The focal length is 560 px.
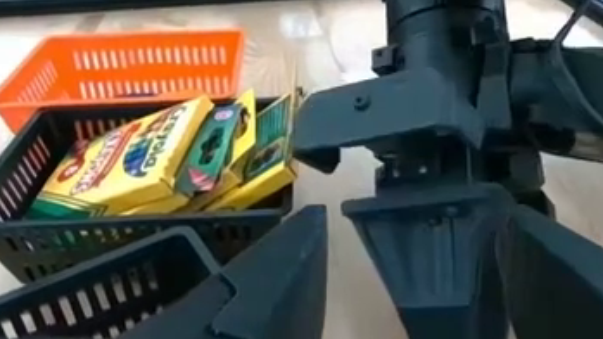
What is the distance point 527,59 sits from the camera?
8.57 inches

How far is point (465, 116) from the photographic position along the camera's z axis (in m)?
0.169

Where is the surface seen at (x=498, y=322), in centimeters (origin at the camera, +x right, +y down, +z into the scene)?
(7.6, 5.9, 21.3)

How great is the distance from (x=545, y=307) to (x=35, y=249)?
25.7 cm

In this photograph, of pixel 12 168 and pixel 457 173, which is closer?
pixel 457 173

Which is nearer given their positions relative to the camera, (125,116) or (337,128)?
(337,128)

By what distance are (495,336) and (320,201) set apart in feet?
0.535

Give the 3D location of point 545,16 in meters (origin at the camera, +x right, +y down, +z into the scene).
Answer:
(0.281, -0.176, 0.608)

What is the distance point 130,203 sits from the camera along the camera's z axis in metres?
0.284

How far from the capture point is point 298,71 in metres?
0.511

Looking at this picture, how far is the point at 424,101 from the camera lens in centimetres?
16.2

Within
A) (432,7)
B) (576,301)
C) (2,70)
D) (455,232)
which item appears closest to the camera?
(576,301)

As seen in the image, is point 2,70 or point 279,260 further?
point 2,70

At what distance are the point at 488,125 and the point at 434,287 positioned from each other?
6.6cm

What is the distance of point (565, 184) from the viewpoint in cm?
35.6

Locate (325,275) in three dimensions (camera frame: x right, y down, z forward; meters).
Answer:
(0.005, 0.018, 0.099)

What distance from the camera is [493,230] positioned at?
196 millimetres

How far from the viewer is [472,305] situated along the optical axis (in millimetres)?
195

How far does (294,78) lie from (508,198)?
32.6cm

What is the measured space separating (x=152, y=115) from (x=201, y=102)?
5.2 centimetres

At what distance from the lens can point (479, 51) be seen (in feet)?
0.744

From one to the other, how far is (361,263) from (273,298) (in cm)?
24.6

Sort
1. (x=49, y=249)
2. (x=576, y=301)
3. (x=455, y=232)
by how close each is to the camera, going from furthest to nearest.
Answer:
(x=49, y=249) → (x=455, y=232) → (x=576, y=301)
